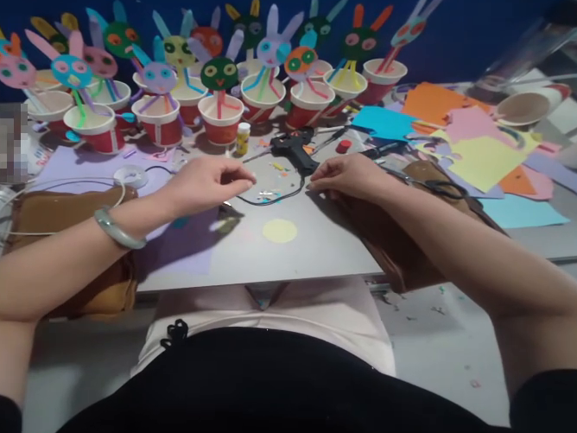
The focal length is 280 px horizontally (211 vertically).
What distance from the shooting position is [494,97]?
64.9cm

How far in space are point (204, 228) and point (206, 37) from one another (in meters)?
0.399

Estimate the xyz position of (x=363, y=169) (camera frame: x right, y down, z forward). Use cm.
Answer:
(9.1, -7.9, 37.6)

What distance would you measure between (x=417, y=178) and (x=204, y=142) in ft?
1.137

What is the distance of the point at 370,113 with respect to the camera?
563mm

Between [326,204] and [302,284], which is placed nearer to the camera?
[326,204]

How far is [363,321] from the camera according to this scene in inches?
20.02

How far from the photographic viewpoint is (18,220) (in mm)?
304

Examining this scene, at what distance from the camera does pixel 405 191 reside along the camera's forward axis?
1.160ft

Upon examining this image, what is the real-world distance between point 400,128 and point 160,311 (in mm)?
626

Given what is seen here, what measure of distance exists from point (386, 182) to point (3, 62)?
1.688ft

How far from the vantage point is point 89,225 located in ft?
0.747

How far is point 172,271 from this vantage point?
1.144 feet

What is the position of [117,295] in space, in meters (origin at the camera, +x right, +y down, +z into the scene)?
(-0.202, 0.126, 0.294)

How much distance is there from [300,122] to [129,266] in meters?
0.418

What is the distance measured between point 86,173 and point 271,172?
0.302 meters

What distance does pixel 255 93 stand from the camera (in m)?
0.459

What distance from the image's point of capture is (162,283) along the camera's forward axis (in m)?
0.339

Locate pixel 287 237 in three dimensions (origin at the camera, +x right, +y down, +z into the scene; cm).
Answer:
(-0.4, 4.0, 40.5)
